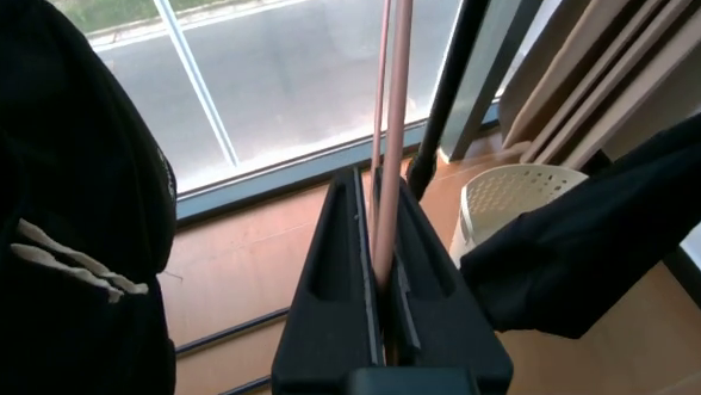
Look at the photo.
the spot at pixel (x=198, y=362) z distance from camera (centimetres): 110.8
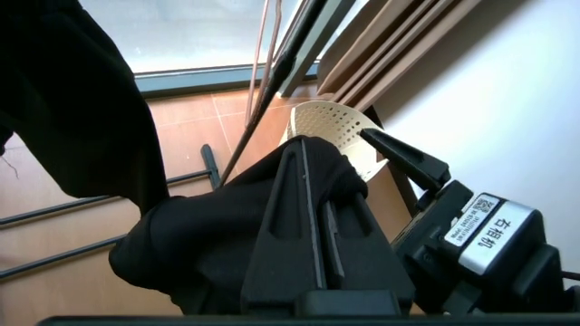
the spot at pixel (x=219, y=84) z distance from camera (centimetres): 143.6
